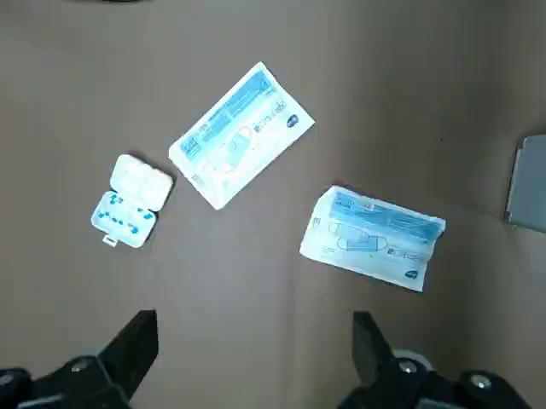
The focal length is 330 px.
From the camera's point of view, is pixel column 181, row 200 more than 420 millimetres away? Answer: yes
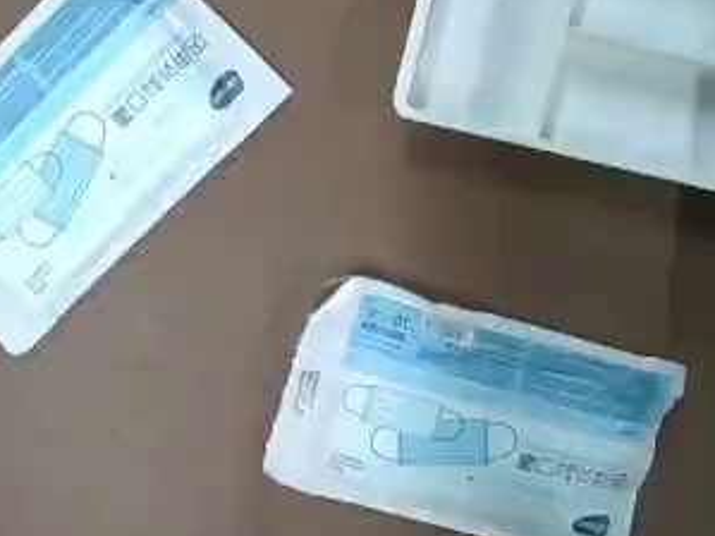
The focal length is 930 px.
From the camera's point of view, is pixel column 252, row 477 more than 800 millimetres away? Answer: no
